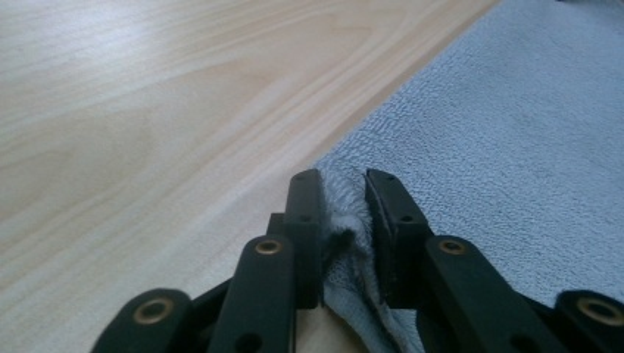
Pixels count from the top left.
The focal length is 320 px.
Prompt: How far is the cloth located at (342, 221) from where the picture was taken (centimeters)?
Response: 9.1 centimetres

Prompt: How far is the spot at pixel (208, 280) from where the picture was taken (centimeters)?
Response: 10.0 centimetres

Prompt: How far is the spot at pixel (309, 93) from where the picture was taken (centimeters)?
Response: 15.5 centimetres

Prompt: How far is the spot at pixel (368, 199) from where the picture was taken (centimeters)?
Response: 9.4 centimetres

Prompt: How far is the spot at pixel (19, 183) from where the picture was taken (centimeters)?
Response: 10.1 centimetres

Prompt: How far is the spot at pixel (607, 199) from where the picture was taken (centimeters)?
Response: 14.9 centimetres

